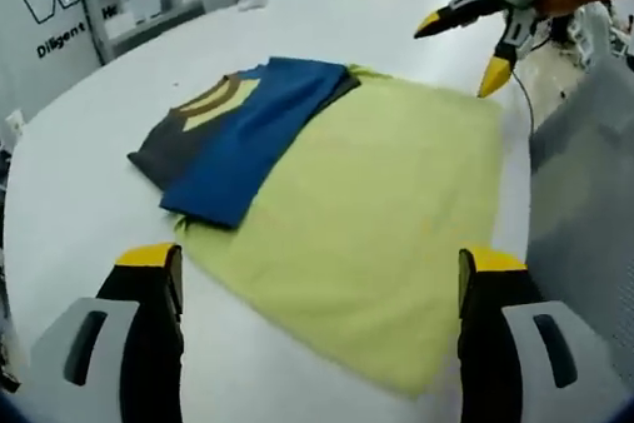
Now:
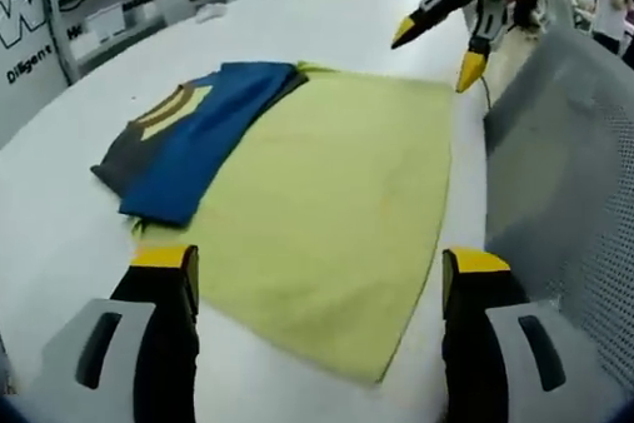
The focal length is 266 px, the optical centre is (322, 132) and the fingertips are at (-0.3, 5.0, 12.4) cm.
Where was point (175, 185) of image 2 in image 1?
[224, 184]
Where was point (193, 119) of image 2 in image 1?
[241, 114]
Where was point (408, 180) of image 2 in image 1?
[459, 199]
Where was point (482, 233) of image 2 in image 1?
[522, 256]
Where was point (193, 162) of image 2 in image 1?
[242, 160]
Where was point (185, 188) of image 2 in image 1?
[235, 188]
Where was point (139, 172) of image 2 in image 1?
[182, 164]
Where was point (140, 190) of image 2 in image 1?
[184, 185]
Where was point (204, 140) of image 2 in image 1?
[254, 138]
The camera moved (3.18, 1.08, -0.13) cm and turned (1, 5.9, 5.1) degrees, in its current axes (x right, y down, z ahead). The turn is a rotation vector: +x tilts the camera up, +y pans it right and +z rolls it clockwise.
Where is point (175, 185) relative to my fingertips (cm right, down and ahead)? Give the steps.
In image 1: (224, 184)
Lens distortion: too large to triangulate
Estimated depth ≈ 23.5 cm
Right of the camera ≈ -14.8 cm
Down from the camera ≈ 5.3 cm
Offset = (right, down, depth) - fingertips = (-14.8, 5.3, 23.5) - (-0.3, 5.0, 12.4) = (-14.5, 0.3, 11.1) cm
If I closed now, would that point be between the fingertips? no
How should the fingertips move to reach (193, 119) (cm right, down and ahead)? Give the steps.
In image 1: (241, 114)
Lens distortion: too large to triangulate
Estimated depth ≈ 32.3 cm
Right of the camera ≈ -17.2 cm
Down from the camera ≈ -1.8 cm
Offset = (right, down, depth) - fingertips = (-17.2, -1.8, 32.3) - (-0.3, 5.0, 12.4) = (-16.9, -6.8, 19.9) cm
If I closed now, would that point be between the fingertips? no
